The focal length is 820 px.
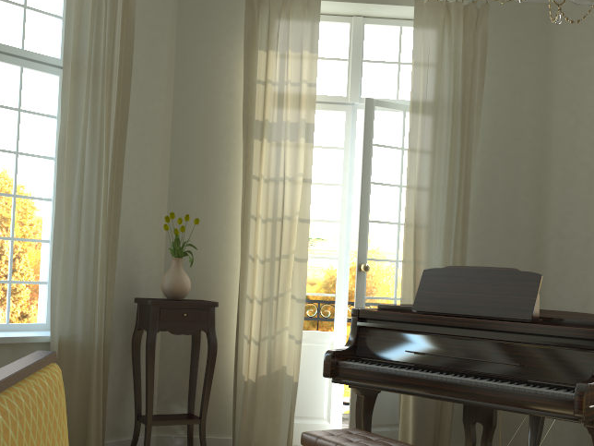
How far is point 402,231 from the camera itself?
6401 mm

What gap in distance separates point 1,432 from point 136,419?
4.22 metres

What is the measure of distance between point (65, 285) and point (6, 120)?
1183 millimetres

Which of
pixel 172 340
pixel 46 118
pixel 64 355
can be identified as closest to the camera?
pixel 64 355

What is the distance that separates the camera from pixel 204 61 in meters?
6.14

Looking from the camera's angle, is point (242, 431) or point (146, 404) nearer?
point (146, 404)

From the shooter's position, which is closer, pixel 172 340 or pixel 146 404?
pixel 146 404

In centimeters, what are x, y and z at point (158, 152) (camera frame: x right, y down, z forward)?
(-102, -51, 599)

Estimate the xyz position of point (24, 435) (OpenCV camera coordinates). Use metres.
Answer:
(-0.58, 0.45, 1.70)

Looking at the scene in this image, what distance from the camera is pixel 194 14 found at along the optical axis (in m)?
6.15

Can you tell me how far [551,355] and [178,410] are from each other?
290cm

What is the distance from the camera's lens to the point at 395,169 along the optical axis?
638 centimetres

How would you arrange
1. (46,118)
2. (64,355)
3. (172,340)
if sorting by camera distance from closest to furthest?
(64,355) → (46,118) → (172,340)

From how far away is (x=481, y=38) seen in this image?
6172 millimetres

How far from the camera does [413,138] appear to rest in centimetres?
608

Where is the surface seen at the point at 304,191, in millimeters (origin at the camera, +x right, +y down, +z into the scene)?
(54, -226, 5979)

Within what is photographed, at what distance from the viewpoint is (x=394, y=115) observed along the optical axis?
6.39 m

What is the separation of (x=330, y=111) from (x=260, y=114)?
78cm

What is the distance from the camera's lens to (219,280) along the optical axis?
6059 mm

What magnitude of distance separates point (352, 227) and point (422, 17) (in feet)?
25.0

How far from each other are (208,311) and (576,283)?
8.83 ft

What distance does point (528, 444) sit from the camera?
5.70 m
